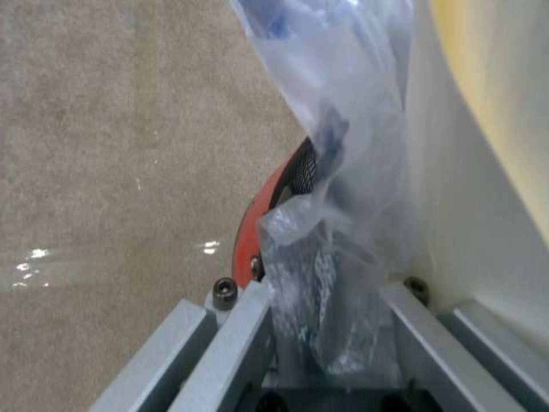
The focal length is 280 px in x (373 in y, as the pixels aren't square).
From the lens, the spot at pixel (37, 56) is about 49.4 centimeters away.
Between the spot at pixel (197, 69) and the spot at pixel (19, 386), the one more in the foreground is the spot at pixel (19, 386).
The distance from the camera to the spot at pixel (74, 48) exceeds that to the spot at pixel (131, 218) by 7.8 centimeters.
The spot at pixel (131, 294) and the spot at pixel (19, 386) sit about 13.9 centimeters from each other.
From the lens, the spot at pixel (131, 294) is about 40.7 centimeters away.
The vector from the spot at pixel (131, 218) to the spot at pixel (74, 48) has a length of 29.2 centimeters.
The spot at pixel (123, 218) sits 44.2 centimeters from the camera.
